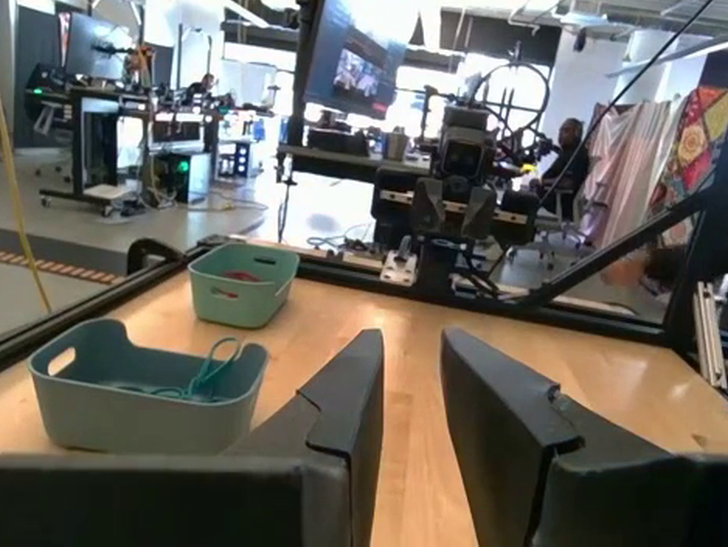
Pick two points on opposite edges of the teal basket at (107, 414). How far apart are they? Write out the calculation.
Actual size ≈ 14.2 cm
Opposite edges: (31, 376), (254, 404)
Apparent size = √((254 - 31)² + (404 - 376)²) = 225 px
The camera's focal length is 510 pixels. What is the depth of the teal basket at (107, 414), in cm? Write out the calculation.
Depth = focal length · actual size / apparent size = 510 · 14.2 / 225 = 32.2 cm
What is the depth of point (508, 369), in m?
0.08
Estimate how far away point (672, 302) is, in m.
0.71
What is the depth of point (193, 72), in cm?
466.0
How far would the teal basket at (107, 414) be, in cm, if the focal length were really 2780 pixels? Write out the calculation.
Depth = focal length · actual size / apparent size = 2780 · 14.2 / 225 = 175.4 cm
